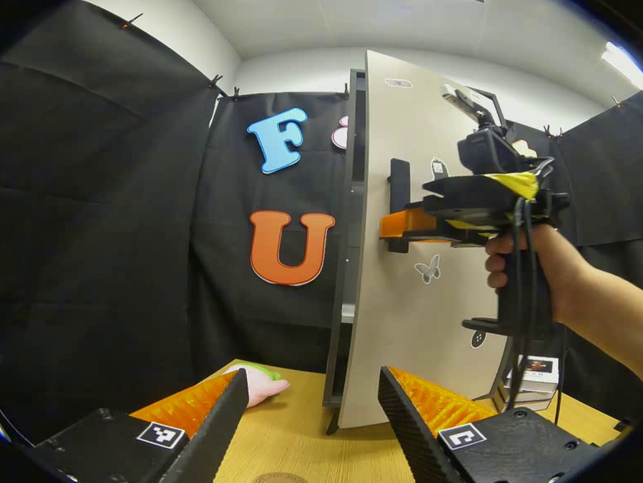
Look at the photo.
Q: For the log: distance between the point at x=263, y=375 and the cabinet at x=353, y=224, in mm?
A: Just about 471 millimetres.
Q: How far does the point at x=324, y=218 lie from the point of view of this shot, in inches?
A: Estimated at 37.1 inches.
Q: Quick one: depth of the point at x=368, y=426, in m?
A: Approximately 0.461 metres.
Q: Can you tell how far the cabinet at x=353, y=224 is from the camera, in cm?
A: Roughly 46.2 centimetres.
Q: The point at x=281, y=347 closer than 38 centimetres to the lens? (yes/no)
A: no
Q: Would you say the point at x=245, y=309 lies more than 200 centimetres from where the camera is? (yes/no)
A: no
